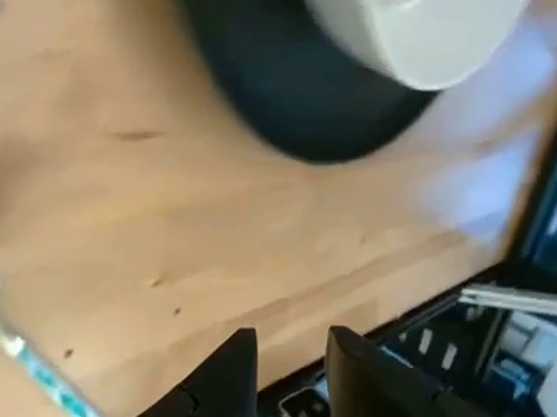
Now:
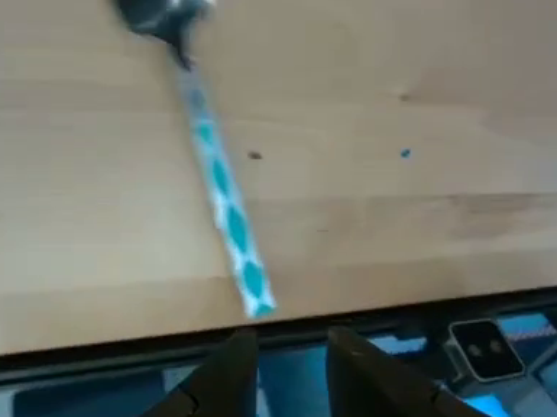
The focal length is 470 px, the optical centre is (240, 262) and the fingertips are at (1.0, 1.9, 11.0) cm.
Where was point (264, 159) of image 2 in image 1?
[75, 351]
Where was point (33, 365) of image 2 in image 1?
out of view
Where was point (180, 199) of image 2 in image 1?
[24, 401]
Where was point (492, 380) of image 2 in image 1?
out of view
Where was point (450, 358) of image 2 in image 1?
out of view
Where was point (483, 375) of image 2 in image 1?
out of view
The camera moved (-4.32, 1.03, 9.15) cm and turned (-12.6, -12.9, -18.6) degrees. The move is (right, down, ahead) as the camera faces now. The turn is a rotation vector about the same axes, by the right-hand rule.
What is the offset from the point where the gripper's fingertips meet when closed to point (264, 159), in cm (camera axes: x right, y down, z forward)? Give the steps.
Match in image 1: (75, 351)
Lens distortion: small
Without the rotation = (75, 351) rotated by (12.6, 12.9, 18.6) degrees = (184, 209)
Shift in x = 184 - 264 = -80 px
Pixels from centre = 184 - 240 = -56 px
Depth = (focal length × move right - pixels from centre × move ahead) / shift = (470 × (-4.32) - (-56) × 9.15) / (-80) = (-2030.4 - (-512.4)) / (-80) = -1518 / (-80) = 19.0 cm
Right of the camera = (x - centre x) × depth / focal length = (264 - 240) × 19.0 / 470 = 1.0 cm
Down from the camera = (y - centre y) × depth / focal length = (159 - 262) × 19.0 / 470 = -4.2 cm
From the fingertips = (right, down, depth) - fingertips = (1.0, -4.2, 19.0) - (1.0, 1.9, 11.0) = (0.0, -6.1, 8.0) cm
Between the fingers? no
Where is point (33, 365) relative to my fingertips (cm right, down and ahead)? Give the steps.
Match in image 1: out of view, so can't triangulate
Depth ≈ 24.1 cm
Right of the camera = (x - centre x) × depth / focal length = (33 - 240) × 24.1 / 470 = -10.6 cm
Down from the camera = (y - centre y) × depth / focal length = (365 - 262) × 24.1 / 470 = 5.3 cm
From the fingertips = (right, down, depth) - fingertips = (-10.6, 5.3, 24.1) - (1.0, 1.9, 11.0) = (-11.6, 3.4, 13.1) cm
Between the fingers? no
